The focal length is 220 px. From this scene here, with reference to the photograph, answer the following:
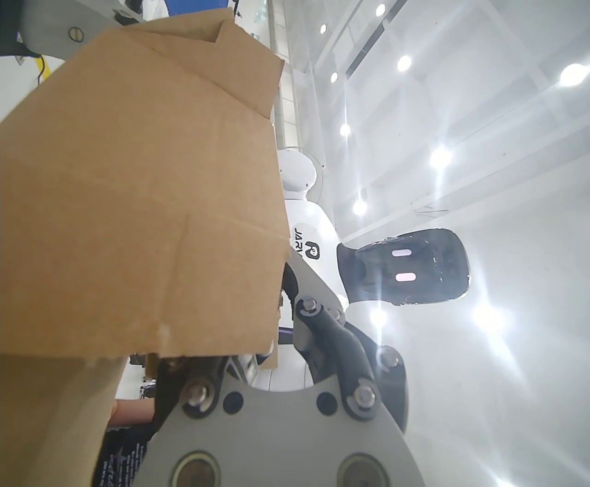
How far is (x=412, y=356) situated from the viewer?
3841mm

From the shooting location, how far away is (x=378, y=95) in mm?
4464

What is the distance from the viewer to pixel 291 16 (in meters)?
5.67

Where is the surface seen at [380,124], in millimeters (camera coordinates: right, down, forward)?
(2054, -2563, 4490)

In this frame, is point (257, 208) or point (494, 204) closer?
point (257, 208)

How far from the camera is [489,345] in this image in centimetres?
325.3

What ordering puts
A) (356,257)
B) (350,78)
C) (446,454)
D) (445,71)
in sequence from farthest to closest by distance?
(350,78), (445,71), (446,454), (356,257)

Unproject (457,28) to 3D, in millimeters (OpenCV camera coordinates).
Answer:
(2969, -3700, 3283)

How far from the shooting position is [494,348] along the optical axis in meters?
3.21

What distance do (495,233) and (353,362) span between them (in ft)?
15.37

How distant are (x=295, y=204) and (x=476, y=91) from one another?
489.8cm

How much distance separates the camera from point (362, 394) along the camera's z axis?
0.06m

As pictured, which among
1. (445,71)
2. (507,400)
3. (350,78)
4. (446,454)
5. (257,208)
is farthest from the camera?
(350,78)

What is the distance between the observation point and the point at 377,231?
4.66 metres

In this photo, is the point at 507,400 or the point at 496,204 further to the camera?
the point at 496,204

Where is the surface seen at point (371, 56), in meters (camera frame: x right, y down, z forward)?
(1.904, -4.083, 4.457)

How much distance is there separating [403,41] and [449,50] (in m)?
0.96

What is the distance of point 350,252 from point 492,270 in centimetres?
430.3

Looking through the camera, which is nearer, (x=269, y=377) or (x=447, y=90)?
(x=269, y=377)

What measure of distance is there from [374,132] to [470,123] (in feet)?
5.57

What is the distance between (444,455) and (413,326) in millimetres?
2004

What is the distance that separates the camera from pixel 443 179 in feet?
12.44

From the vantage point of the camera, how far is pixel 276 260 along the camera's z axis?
0.231 ft
